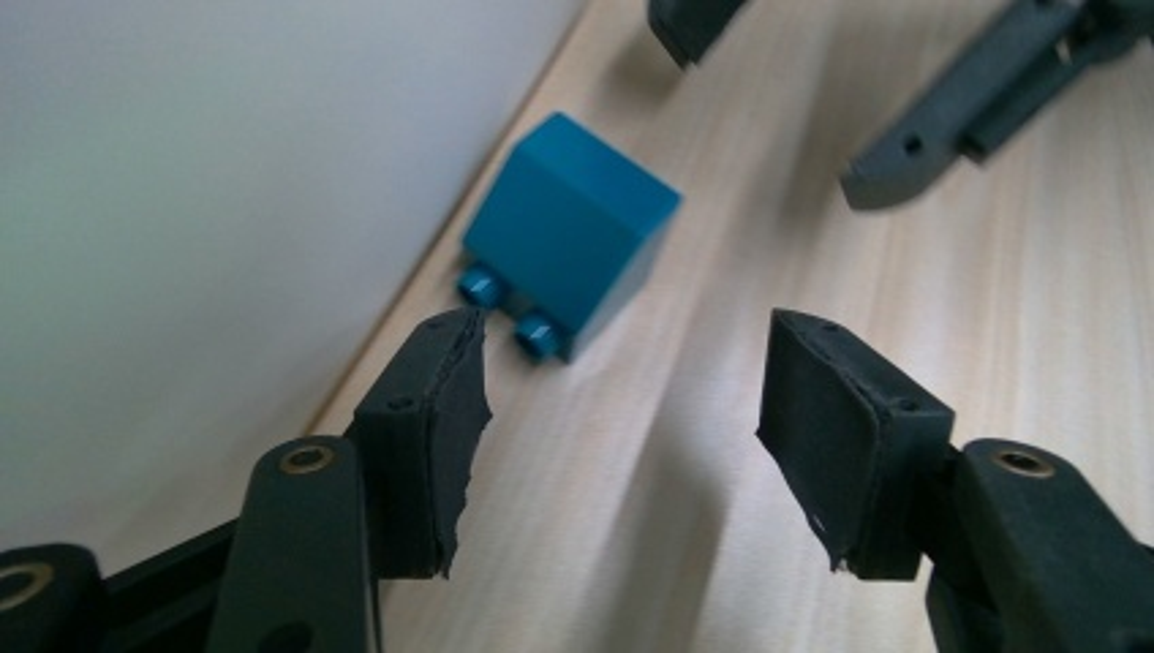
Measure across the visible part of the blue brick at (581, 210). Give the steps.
Actual size ~ 3.7 cm
Endpoints: (512, 312), (621, 153)
Size in pixels = sqrt((621 - 512)**2 + (312 - 153)**2) = 193 px
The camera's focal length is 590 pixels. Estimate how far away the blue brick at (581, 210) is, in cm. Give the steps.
Distance from the camera = focal length * actual size / size in pixels = 590 * 3.7 / 193 = 11.3 cm
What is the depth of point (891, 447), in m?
0.07
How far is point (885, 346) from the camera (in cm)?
13.8
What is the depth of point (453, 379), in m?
0.08
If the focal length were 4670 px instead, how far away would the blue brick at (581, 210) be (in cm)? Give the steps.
Distance from the camera = focal length * actual size / size in pixels = 4670 * 3.7 / 193 = 89.5 cm
